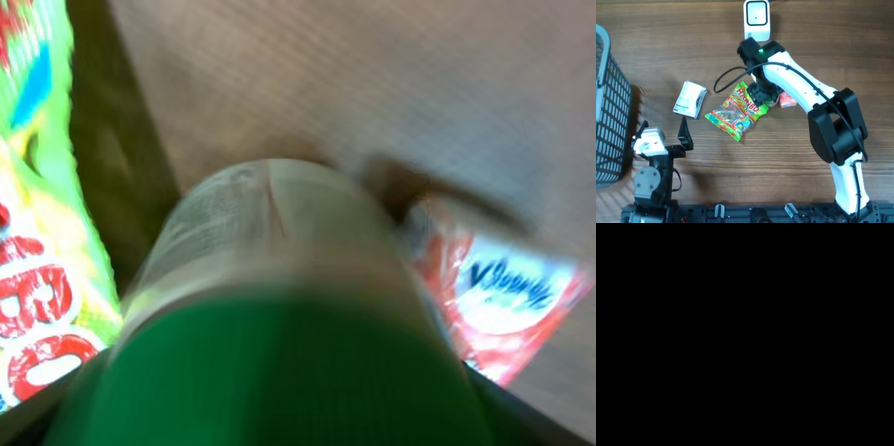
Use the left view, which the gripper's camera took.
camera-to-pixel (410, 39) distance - 110 millimetres
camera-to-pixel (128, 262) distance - 123 millimetres
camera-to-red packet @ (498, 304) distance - 121 millimetres
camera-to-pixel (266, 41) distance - 103 millimetres
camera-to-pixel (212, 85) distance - 105 millimetres
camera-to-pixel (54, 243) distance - 97 millimetres
